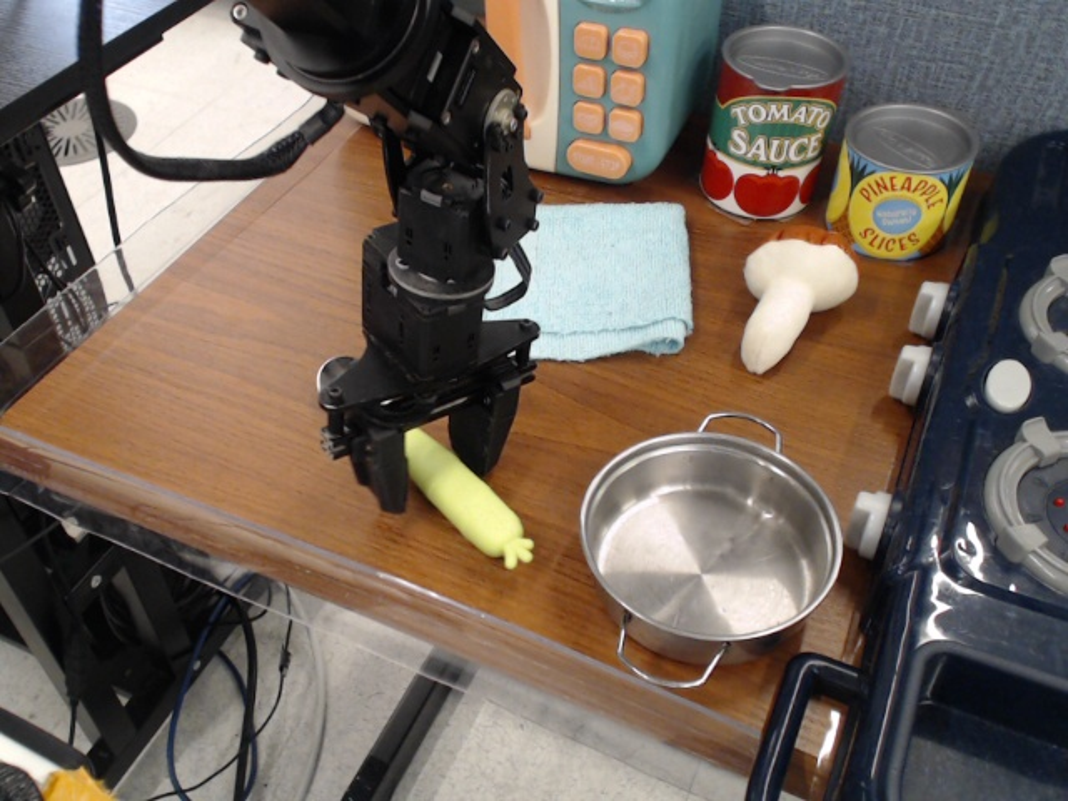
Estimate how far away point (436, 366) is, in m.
0.392
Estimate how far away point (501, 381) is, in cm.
42.4
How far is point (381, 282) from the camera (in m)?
0.392
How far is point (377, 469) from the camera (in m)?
0.402
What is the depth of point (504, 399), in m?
0.427
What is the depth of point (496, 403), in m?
0.424
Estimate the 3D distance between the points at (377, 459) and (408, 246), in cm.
8.7
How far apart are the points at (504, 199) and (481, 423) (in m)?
0.120
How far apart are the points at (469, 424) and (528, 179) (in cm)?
12.8
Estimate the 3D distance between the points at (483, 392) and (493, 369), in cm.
1.2
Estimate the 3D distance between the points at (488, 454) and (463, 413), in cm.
2.2
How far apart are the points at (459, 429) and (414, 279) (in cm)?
10.8
